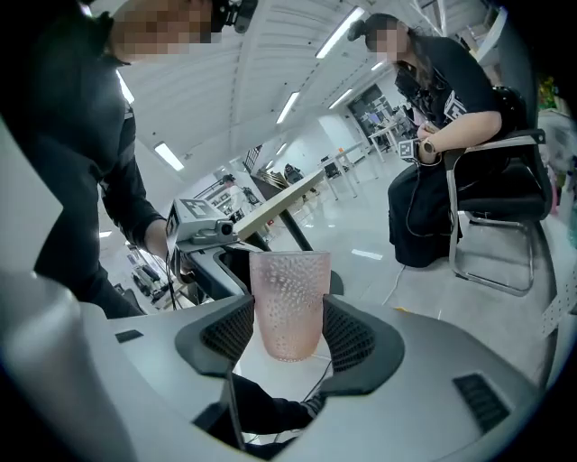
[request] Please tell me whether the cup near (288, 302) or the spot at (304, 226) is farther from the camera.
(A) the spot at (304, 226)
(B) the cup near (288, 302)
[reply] (A)
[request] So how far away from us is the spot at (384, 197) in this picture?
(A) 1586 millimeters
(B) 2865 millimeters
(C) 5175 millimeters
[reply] (A)
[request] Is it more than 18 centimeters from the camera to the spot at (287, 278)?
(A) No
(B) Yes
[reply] (A)
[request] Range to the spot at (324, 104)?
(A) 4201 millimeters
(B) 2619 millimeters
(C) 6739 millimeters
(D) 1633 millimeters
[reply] (A)
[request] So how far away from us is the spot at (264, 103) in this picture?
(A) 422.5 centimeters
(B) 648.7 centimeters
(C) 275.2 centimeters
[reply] (C)
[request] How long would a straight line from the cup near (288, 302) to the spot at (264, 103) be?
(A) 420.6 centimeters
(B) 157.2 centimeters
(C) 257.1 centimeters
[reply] (A)
